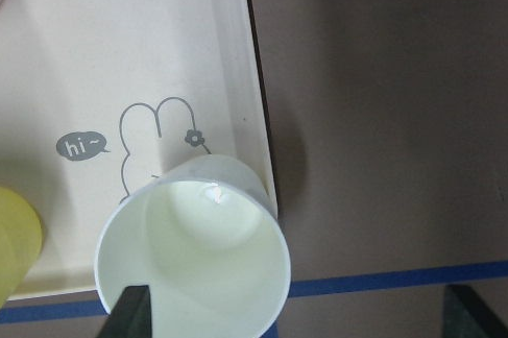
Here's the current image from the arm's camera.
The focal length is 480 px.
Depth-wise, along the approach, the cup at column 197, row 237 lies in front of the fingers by 9.9 cm.
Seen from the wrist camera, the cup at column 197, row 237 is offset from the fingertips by 4.9 cm left.
